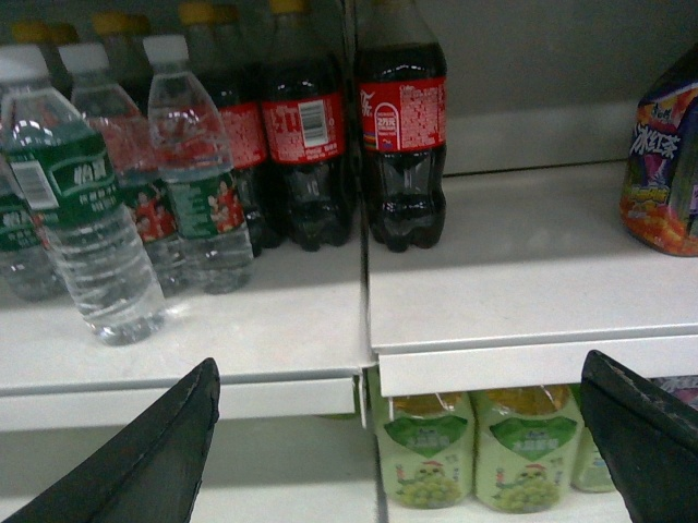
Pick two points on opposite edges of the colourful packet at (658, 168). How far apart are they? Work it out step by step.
Physical span ≈ 15.0 cm
Opposite edges: (658, 77), (658, 250)
Span in the image = 250 - 77 = 173 px
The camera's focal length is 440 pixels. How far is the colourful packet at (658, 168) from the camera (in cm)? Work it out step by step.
Depth = focal length * physical span / span in the image = 440 * 15.0 / 173 = 38.2 cm
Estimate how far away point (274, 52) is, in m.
0.396
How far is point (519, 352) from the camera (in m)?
0.311
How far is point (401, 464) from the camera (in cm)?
44.7
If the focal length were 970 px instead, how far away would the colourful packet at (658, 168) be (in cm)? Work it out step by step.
Depth = focal length * physical span / span in the image = 970 * 15.0 / 173 = 84.1 cm
